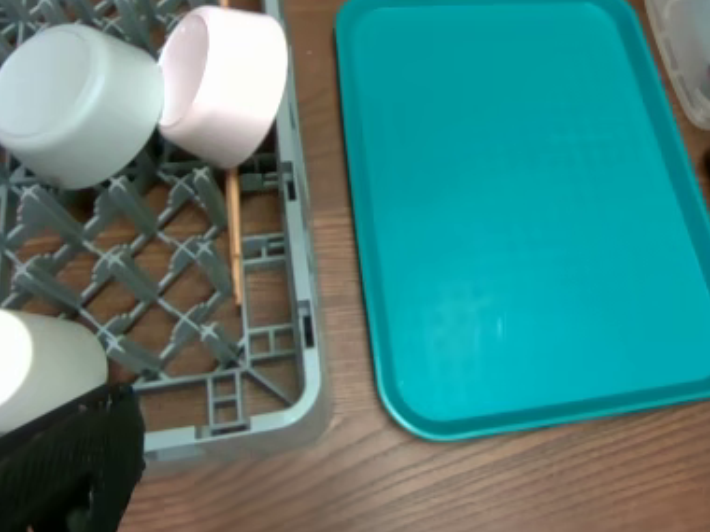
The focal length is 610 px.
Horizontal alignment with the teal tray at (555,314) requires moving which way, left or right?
right
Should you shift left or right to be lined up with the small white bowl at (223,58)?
left
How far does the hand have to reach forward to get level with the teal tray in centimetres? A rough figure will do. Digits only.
32
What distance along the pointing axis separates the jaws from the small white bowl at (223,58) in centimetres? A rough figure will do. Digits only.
32
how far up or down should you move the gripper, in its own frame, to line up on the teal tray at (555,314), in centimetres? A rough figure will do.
down: 22
